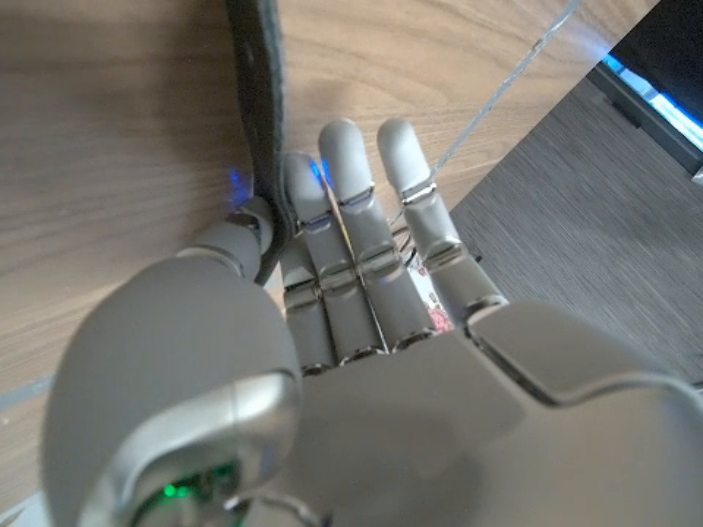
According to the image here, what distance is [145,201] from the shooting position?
8.9cm

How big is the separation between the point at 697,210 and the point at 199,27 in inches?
86.65

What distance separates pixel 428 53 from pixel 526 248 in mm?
1850

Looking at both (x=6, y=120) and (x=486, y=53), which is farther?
(x=486, y=53)

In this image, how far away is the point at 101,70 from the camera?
6.1cm

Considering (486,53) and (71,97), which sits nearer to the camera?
(71,97)

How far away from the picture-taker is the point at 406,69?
0.131 metres

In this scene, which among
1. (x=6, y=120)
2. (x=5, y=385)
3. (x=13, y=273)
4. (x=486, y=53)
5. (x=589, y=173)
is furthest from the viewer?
(x=589, y=173)

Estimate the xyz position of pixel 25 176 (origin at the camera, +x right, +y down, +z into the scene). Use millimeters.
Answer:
(-70, -17, 64)

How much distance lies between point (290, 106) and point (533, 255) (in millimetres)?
1911

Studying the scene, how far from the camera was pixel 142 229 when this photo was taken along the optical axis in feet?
0.313

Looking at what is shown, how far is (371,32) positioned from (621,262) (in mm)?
2025

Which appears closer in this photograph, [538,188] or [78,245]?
[78,245]

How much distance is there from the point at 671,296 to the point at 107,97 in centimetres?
220.0

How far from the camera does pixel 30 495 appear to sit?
182 mm

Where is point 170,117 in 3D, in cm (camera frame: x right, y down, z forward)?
(-4.5, -3.3, 7.8)

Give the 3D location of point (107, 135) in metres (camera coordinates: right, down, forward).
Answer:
(-0.056, -0.027, 0.070)

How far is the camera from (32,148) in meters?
0.062

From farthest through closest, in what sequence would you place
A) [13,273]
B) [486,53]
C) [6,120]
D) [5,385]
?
[486,53] > [5,385] > [13,273] > [6,120]

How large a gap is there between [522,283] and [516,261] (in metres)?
0.109

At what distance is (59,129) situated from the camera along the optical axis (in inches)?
2.46

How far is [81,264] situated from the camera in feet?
0.292

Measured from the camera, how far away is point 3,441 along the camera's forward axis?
0.123m
